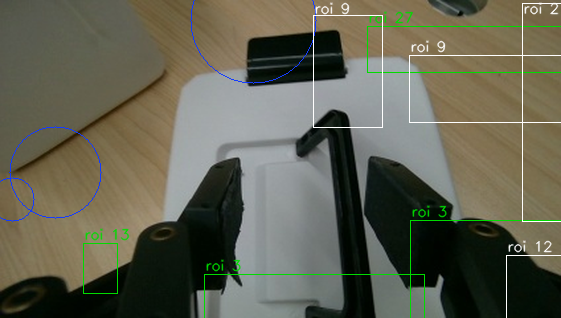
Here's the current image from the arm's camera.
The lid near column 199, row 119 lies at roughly 19.8 cm from the camera.
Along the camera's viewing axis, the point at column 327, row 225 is 16.9 cm out.
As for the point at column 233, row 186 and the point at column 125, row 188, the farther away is the point at column 125, row 188.
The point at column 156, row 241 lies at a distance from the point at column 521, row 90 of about 26.4 cm.
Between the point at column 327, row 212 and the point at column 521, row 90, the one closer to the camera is the point at column 327, row 212.
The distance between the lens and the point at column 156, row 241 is 6.5 cm.
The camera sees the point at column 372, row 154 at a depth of 18.0 cm.
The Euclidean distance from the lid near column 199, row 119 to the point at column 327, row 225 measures 11.0 cm.
